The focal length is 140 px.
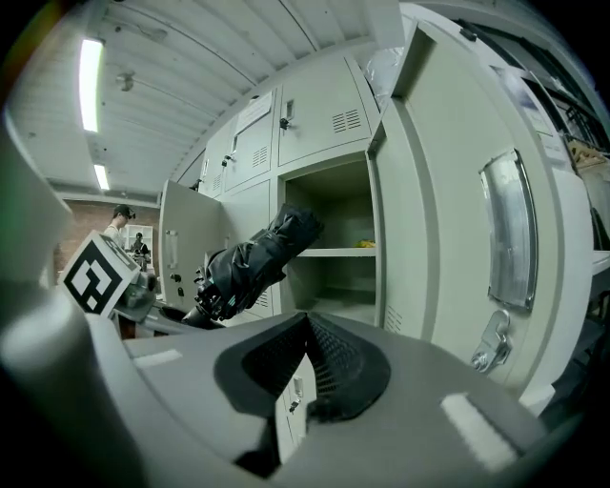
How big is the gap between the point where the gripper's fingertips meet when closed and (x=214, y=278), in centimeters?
10.4

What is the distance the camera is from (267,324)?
3.19 inches

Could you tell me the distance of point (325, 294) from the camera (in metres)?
0.632

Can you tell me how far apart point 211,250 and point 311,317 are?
0.523 metres

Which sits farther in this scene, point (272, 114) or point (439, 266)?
point (272, 114)

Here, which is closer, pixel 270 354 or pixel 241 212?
pixel 270 354

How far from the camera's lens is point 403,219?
6.55 inches

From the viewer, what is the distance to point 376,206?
25.5 centimetres

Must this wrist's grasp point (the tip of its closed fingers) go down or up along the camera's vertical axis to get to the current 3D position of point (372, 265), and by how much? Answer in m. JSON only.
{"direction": "down", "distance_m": 0.054}

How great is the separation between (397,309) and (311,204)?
1.619ft

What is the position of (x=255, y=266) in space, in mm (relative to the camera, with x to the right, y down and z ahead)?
(-63, 30, 172)

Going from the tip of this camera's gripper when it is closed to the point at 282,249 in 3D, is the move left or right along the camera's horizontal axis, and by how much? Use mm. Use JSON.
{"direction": "left", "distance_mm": 28}

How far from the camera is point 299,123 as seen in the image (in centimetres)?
34.9

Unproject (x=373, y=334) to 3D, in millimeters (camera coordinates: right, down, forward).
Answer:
(38, 52, 70)

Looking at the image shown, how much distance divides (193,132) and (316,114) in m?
2.464

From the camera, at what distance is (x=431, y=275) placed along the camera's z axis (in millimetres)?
115

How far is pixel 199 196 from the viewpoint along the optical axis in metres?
0.422

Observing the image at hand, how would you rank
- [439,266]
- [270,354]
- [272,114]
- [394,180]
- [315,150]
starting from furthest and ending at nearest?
[272,114]
[315,150]
[394,180]
[439,266]
[270,354]

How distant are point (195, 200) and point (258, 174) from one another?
9.22 inches

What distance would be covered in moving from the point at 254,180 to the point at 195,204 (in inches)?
8.53

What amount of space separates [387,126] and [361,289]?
0.642 metres

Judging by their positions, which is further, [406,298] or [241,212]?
[241,212]

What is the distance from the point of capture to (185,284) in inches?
13.62

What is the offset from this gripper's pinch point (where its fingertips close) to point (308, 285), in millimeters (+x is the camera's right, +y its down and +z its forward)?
(13, 117, 443)

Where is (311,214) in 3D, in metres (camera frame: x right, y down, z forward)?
(0.008, -0.046, 0.238)

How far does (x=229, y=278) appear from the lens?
0.150 m

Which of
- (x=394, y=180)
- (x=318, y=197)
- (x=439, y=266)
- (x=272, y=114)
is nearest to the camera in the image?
(x=439, y=266)
